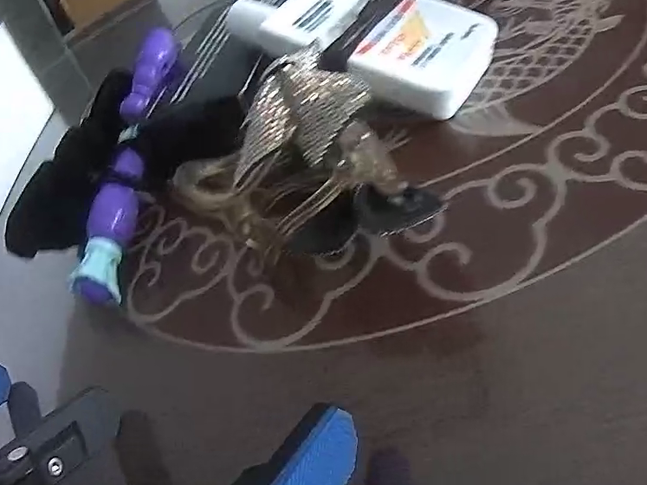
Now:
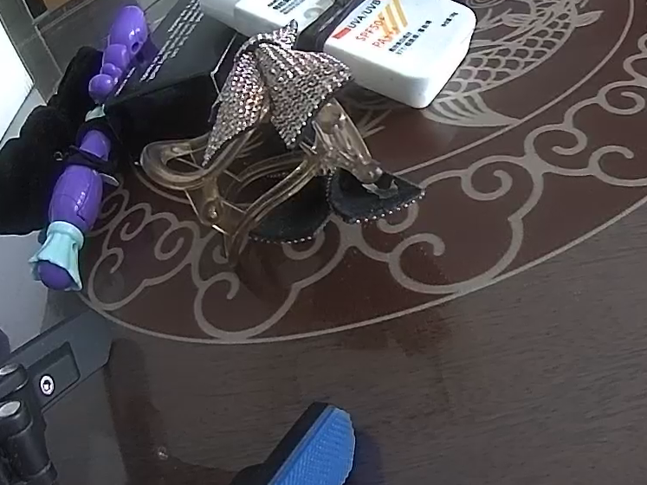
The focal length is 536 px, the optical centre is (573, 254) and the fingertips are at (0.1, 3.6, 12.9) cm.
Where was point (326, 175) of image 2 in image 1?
[353, 189]
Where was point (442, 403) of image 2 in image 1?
[469, 406]
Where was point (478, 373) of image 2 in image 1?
[503, 377]
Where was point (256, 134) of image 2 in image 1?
[284, 153]
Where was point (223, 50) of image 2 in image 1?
[251, 70]
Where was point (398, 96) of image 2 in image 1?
[423, 109]
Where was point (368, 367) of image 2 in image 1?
[398, 373]
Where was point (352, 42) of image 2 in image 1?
[375, 57]
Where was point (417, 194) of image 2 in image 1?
[442, 205]
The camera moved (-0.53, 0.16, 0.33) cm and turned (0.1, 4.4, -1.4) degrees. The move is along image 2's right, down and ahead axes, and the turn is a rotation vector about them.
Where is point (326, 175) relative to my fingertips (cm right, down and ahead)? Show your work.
Match in image 1: (353, 189)
Lens distortion: too large to triangulate
Depth ≈ 14.0 cm
Right of the camera ≈ -7.1 cm
Down from the camera ≈ -2.3 cm
Offset = (right, down, depth) - fingertips = (-7.1, -2.3, 14.0) - (0.1, 3.6, 12.9) = (-7.2, -5.9, 1.1) cm
Between the fingers? no
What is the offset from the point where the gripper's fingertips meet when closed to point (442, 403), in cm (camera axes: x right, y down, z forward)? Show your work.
Match in image 1: (469, 406)
Lens distortion: small
Corrected for the turn = (469, 406) rotated by (-0.1, -4.4, 1.4) degrees = (422, 407)
Shift in x = 422 - 442 = -20 px
Pixels from centre = 422 - 573 = -151 px
Depth = (focal length * move right - pixels from centre * move ahead) / shift = (536 * (-0.53) - (-151) * 0.33) / (-20) = (-284.08 - (-49.83)) / (-20) = -234.25 / (-20) = 11.7 cm
Right of the camera ≈ -3.0 cm
Down from the camera ≈ 3.4 cm
Offset = (right, down, depth) - fingertips = (-3.0, 3.4, 11.7) - (0.1, 3.6, 12.9) = (-3.1, -0.2, -1.2) cm
Between the fingers? maybe
